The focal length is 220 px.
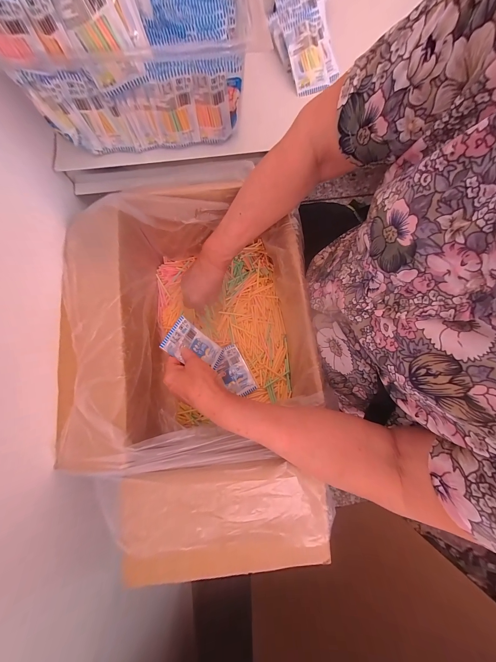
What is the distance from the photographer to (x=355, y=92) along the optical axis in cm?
19.9

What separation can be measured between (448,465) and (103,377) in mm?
361

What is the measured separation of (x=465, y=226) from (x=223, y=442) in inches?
12.31

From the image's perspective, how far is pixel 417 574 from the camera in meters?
0.501

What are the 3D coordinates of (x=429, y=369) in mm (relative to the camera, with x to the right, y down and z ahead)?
(145, 31, 180)

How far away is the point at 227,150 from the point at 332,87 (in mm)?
205

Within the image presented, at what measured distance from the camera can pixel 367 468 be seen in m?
0.211

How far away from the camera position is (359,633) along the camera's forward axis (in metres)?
0.387

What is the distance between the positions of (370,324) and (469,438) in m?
0.119

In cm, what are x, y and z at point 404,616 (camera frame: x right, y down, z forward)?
(29.5, 53.9, 42.3)

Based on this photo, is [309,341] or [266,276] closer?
[309,341]

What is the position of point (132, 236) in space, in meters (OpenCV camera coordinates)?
(-0.192, -0.157, 0.372)

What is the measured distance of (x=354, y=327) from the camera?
0.839ft

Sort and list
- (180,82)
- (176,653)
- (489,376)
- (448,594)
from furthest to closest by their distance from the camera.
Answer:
1. (448,594)
2. (176,653)
3. (180,82)
4. (489,376)

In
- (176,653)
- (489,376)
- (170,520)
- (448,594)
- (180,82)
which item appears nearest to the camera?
(489,376)

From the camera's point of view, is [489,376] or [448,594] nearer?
[489,376]

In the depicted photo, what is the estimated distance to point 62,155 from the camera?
36.3 centimetres

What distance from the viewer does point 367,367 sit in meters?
0.271

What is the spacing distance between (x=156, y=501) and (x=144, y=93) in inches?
20.18

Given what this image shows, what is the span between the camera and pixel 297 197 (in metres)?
0.301

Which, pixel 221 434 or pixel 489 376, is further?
pixel 221 434

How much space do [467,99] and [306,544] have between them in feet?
1.394

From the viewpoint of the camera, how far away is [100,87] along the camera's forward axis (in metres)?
0.284
